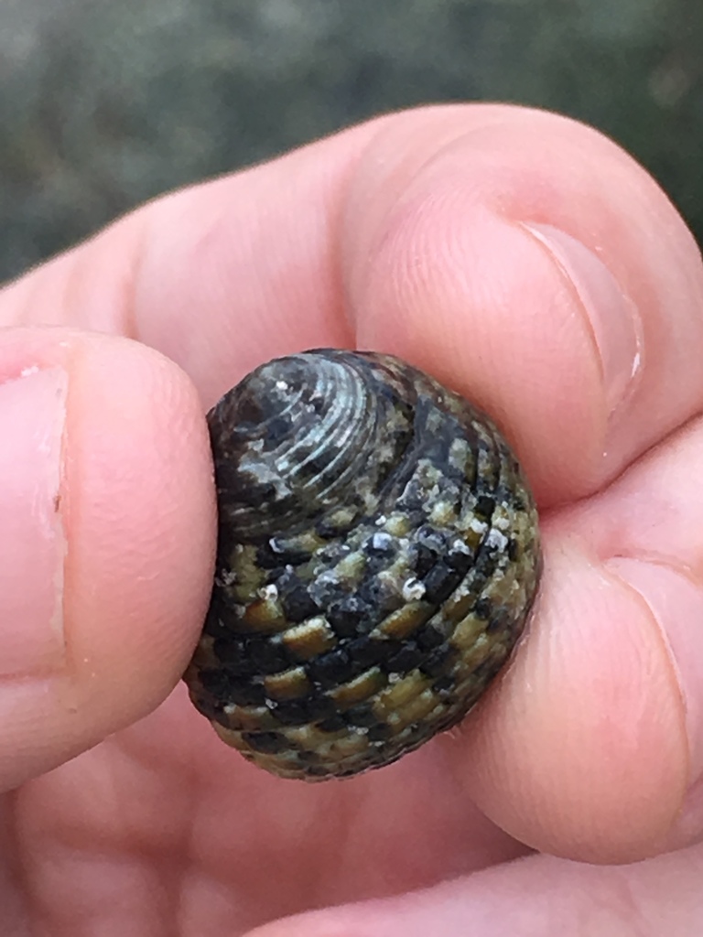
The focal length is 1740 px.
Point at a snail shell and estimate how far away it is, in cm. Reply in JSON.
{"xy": [357, 563], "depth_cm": 8.5}
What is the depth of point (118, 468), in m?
0.08
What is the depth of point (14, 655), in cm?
8.2
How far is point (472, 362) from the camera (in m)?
0.09
